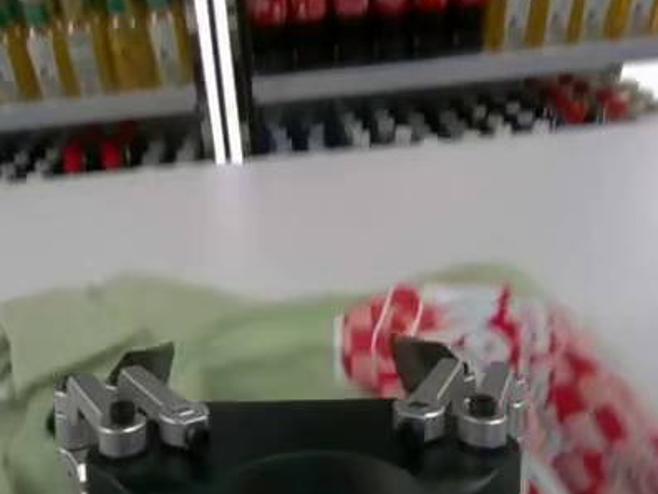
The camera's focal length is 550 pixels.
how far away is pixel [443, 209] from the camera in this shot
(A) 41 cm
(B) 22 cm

(A)

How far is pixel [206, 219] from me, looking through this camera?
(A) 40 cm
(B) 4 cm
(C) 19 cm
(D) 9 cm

(A)

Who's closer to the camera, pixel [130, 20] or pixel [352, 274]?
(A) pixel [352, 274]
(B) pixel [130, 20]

(A)

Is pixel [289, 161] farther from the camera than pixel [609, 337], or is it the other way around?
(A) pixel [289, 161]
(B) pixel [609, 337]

(A)

